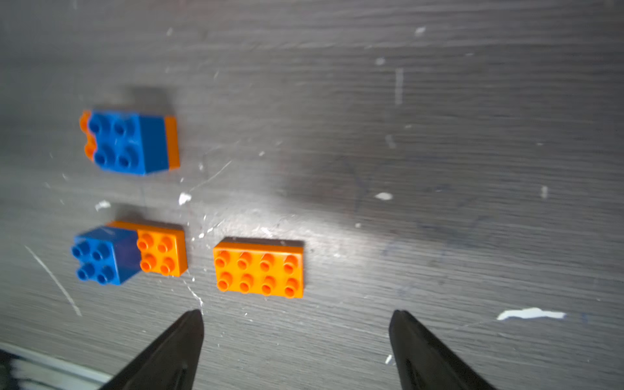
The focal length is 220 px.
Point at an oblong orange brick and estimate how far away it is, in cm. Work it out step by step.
Location: (259, 268)
Edge pixels: (214, 265), (304, 270)
Apparent size = √((304 − 214)² + (270 − 265)²) = 90 px
True size ≈ 6.1 cm
Depth = focal length × true size ÷ apparent size = 220 × 6.1 ÷ 90 = 14.9 cm
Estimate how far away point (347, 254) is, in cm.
14.3
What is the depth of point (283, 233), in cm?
14.9
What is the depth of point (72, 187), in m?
0.17
